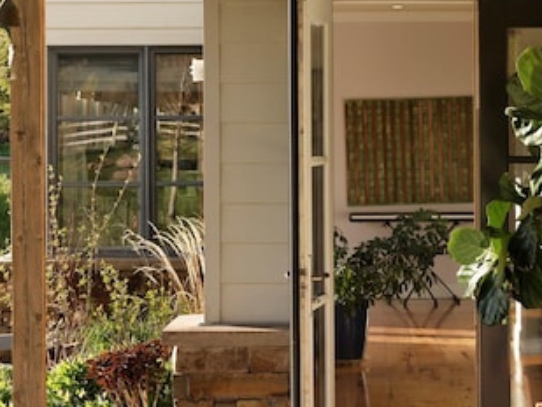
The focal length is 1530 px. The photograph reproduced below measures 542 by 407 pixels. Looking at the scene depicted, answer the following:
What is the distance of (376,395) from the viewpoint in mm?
8915

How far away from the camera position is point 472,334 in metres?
11.5

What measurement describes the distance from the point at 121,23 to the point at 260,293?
4.09 m

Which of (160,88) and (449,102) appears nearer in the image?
(160,88)

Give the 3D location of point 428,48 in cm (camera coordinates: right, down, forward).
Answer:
(138, -136, 1330)

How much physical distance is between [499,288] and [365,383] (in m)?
3.41

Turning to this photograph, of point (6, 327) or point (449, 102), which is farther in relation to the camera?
point (449, 102)

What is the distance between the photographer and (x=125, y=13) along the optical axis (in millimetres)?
10543

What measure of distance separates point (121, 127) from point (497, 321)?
5.27 metres

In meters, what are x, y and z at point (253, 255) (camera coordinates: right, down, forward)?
(-0.08, 0.23, 6.93)

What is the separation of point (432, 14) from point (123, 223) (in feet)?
11.4

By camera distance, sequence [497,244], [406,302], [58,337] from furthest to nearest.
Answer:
[406,302] → [58,337] → [497,244]

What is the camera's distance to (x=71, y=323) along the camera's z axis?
9.77 meters

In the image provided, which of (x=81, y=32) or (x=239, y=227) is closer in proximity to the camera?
(x=239, y=227)

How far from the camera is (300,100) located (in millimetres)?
6357

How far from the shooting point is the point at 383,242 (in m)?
11.2

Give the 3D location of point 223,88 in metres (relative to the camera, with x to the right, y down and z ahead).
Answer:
(-0.21, -0.52, 6.92)

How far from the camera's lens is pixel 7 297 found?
1042 centimetres

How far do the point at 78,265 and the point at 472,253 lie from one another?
15.1 feet

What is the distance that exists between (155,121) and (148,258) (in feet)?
3.29

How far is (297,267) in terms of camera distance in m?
6.39

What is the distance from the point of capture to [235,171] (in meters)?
6.92

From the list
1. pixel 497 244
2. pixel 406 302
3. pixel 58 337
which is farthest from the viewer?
pixel 406 302
